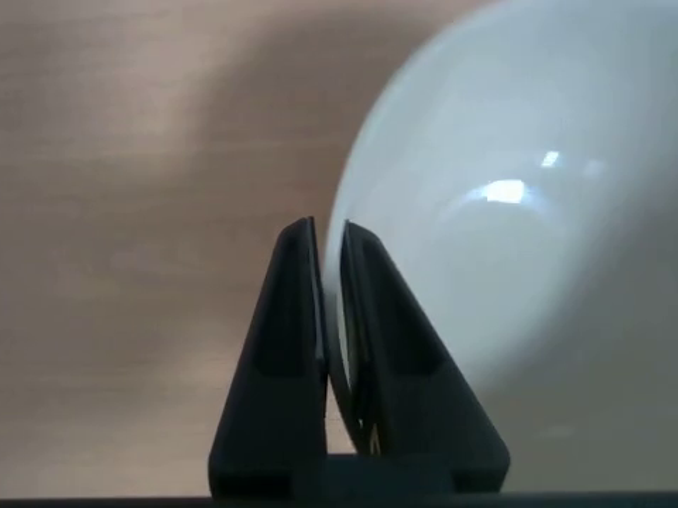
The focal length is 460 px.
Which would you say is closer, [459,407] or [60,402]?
[459,407]

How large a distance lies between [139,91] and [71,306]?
9.1 centimetres

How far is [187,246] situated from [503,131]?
0.114 m

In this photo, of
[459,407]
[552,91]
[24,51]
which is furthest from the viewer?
[24,51]

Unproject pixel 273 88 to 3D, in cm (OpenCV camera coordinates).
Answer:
(-2.7, -6.8, 18.7)

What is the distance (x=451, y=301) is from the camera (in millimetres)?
167

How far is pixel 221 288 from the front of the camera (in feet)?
0.538

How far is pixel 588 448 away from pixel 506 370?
1.30 inches

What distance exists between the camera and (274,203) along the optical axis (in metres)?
0.174

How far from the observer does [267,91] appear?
0.611 feet

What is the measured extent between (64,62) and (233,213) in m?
0.100

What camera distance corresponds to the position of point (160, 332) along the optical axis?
158mm

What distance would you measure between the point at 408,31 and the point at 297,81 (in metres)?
0.054

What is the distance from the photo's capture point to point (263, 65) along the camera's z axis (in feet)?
0.621

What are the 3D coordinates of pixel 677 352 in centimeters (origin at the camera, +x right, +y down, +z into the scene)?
(10.7, 3.1, 15.5)

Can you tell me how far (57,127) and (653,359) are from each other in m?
0.232

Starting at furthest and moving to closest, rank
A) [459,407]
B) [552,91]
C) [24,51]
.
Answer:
1. [24,51]
2. [552,91]
3. [459,407]

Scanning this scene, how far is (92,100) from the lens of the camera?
178mm

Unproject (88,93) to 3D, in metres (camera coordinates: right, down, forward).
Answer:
(-0.103, -0.066, 0.179)

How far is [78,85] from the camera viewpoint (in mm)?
179

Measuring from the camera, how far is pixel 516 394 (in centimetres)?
16.6

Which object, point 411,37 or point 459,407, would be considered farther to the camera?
point 411,37
